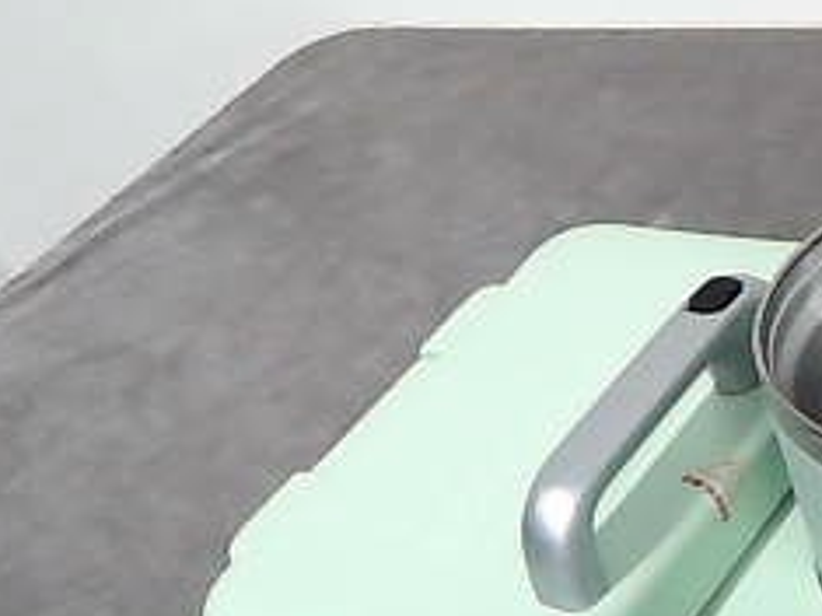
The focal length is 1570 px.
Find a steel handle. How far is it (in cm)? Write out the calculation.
Pixel: (704, 337)
Edges: (532, 585), (754, 279)
Size in the image = sqrt((754 - 532)^2 + (585 - 279)^2) = 378 px
Physical size: about 13.0 cm
Distance from the camera = focal length * physical size / size in the image = 1570 * 13.0 / 378 = 54.0 cm
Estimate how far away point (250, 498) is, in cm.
75.8
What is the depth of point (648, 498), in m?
0.509
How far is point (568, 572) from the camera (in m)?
0.488
